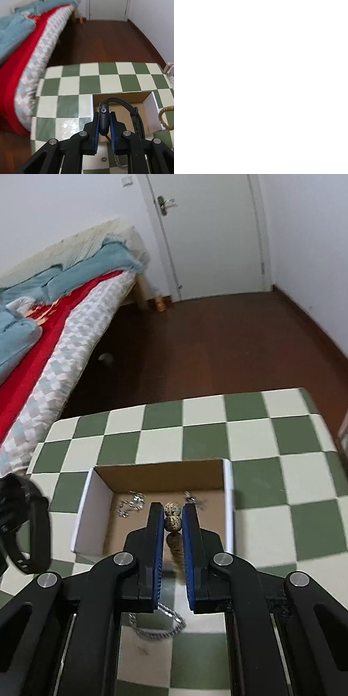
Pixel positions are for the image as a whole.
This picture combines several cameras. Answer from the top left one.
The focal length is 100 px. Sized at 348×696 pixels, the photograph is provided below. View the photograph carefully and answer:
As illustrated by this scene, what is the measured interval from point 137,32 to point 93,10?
1.02 meters

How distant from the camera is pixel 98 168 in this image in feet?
0.65

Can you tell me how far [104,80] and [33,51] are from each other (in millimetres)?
424

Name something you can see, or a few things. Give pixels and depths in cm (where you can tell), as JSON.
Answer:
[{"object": "open cardboard box", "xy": [153, 106], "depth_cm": 22.7}, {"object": "black wristwatch", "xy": [127, 108]}, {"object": "checkered table", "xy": [70, 85], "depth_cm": 35.2}, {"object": "small black ring", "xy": [103, 158]}]

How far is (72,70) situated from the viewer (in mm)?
390

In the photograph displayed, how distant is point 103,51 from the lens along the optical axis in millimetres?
1126

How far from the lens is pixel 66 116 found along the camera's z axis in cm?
29.1

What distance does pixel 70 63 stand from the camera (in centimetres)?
103.6

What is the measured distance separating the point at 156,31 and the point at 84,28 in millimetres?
1183

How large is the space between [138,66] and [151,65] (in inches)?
3.07

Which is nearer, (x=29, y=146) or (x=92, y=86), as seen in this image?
(x=92, y=86)

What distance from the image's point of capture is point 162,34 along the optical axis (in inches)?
32.30

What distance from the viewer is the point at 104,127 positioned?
0.10 meters

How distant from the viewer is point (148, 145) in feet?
0.19

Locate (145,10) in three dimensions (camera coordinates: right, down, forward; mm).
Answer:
(855, -1262, 1011)

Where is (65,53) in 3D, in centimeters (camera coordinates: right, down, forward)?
(-27.2, -39.9, 114.1)

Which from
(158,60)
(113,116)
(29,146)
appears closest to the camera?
(113,116)

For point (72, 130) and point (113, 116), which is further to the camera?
point (72, 130)
